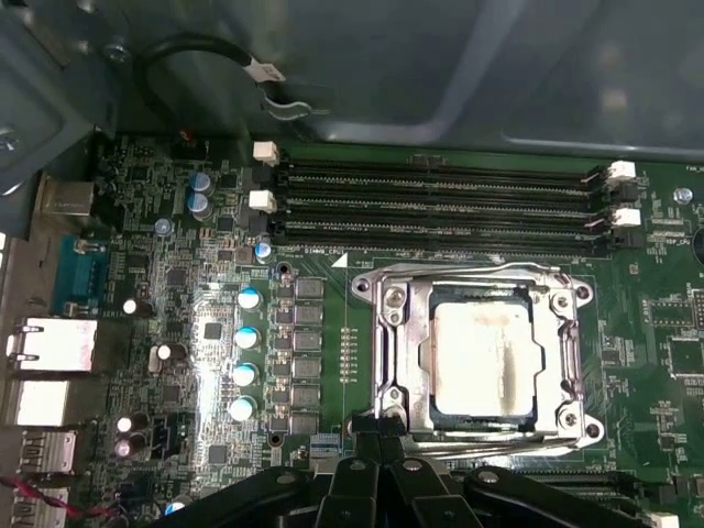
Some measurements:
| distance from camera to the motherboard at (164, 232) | 17.9 centimeters. |
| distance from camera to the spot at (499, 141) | 19.2 centimeters. |
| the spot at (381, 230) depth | 18.7 centimeters. |
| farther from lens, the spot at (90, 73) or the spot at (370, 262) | The spot at (370, 262). |
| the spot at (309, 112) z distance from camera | 17.8 centimeters. |
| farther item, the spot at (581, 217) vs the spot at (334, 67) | The spot at (581, 217). |
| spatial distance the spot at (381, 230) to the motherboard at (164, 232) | 9.0 centimeters. |
